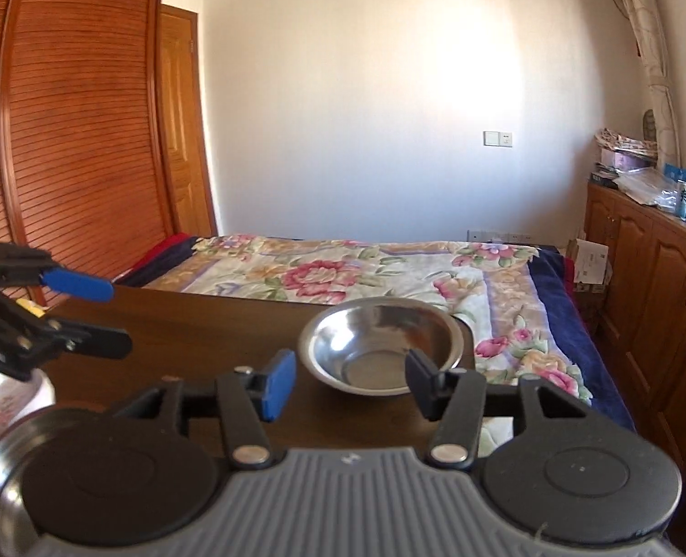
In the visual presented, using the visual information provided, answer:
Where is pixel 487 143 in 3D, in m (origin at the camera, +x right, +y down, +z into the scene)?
(0.795, -0.751, 1.620)

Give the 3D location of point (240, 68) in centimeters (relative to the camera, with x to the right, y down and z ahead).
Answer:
(-68.7, -138.6, 182.2)

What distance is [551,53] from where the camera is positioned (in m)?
1.265

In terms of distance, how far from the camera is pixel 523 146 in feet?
5.106

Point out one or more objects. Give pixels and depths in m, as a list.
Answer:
- steel bowl [380,344]: 0.289 m

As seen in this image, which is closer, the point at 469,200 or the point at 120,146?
the point at 120,146

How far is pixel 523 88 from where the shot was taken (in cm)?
141.8

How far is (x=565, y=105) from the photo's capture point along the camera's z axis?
1.365m

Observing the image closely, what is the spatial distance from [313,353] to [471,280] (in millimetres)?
844

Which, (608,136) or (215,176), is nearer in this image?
(608,136)

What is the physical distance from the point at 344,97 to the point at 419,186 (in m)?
0.690

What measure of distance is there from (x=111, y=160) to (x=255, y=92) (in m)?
1.224

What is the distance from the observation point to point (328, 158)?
6.332ft

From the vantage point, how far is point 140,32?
0.894 m

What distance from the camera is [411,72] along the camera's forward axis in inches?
62.40

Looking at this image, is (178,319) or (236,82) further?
(236,82)

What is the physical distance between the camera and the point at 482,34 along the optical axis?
1.360 meters

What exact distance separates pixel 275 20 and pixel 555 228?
2165 millimetres
